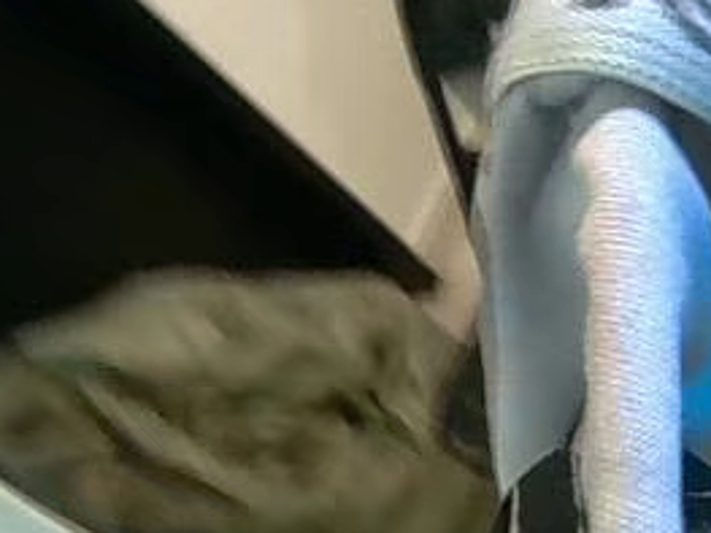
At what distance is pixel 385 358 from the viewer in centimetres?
114.5

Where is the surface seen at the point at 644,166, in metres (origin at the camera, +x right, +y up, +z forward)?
(0.026, 0.009, 0.098)

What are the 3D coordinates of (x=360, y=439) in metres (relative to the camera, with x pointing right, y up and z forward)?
(0.006, -0.180, 1.141)

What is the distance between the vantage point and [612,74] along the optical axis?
10.7 centimetres

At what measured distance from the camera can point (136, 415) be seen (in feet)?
3.794

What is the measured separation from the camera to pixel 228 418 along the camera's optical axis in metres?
1.142

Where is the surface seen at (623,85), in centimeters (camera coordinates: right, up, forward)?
(2.6, 1.8, 10.7)

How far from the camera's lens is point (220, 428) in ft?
3.724

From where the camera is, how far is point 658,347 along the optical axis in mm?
84

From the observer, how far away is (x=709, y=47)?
4.19 inches

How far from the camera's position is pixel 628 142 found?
10.1 centimetres

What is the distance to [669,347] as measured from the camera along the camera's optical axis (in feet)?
0.276
